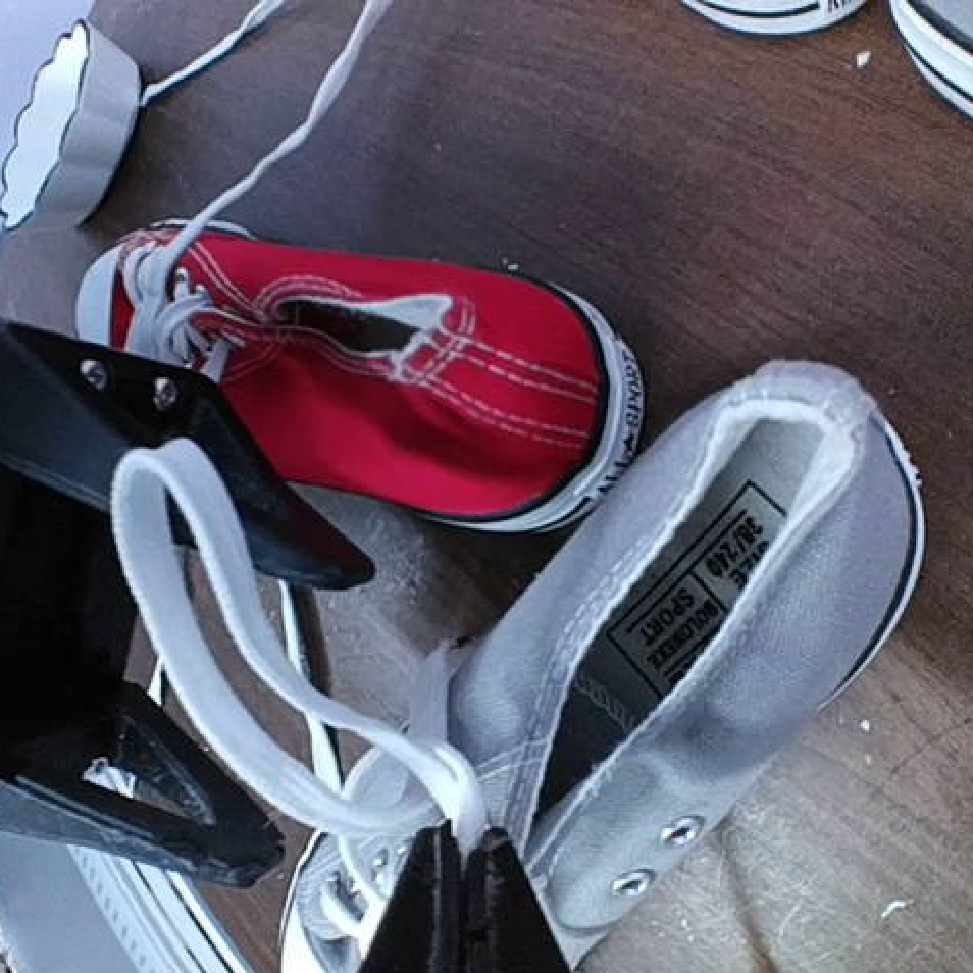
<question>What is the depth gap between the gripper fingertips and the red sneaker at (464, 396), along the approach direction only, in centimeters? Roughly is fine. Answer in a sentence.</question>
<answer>Depth-wise, along the approach, the red sneaker at (464, 396) lies in front of the fingers by 5 centimeters.</answer>
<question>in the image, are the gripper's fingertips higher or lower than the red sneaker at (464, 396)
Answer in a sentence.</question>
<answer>In the image, the gripper's fingertips appear lower than the red sneaker at (464, 396).</answer>
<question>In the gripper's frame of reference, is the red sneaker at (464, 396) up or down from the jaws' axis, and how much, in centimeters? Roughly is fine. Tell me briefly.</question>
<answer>The gripper should go 5 centimeters up.</answer>
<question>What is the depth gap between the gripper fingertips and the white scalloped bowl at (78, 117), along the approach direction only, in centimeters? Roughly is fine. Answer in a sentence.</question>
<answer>Depth-wise, along the approach, the white scalloped bowl at (78, 117) lies in front of the fingers by 29 centimeters.</answer>
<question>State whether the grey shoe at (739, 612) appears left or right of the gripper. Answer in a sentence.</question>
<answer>To reach the grey shoe at (739, 612), the hand has to go right.</answer>
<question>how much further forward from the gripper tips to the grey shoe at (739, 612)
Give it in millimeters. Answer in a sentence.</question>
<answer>Along the tool axis, the grey shoe at (739, 612) sits beyond the tool tip by 15 millimeters.</answer>
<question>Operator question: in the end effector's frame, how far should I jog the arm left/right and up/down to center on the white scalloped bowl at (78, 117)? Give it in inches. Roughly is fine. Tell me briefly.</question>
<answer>Move 8 inches left and 6 inches up.</answer>
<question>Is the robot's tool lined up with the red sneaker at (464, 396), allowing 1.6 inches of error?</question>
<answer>No</answer>
